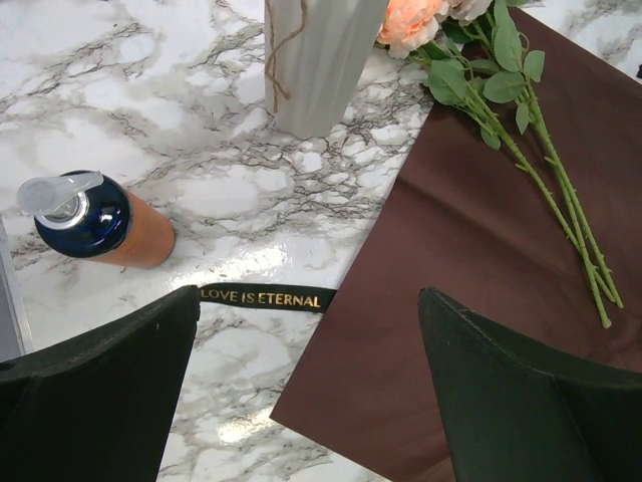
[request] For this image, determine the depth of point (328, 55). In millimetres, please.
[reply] It's 258 millimetres away.
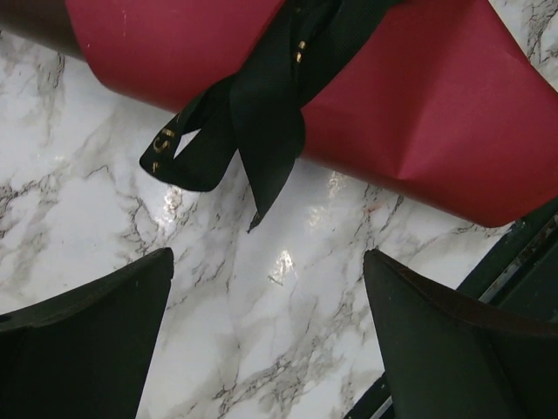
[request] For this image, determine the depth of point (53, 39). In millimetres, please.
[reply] It's 143 millimetres away.
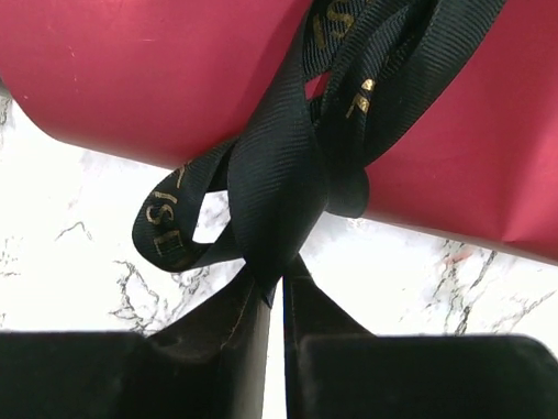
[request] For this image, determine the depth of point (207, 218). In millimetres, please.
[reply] It's 190 millimetres away.
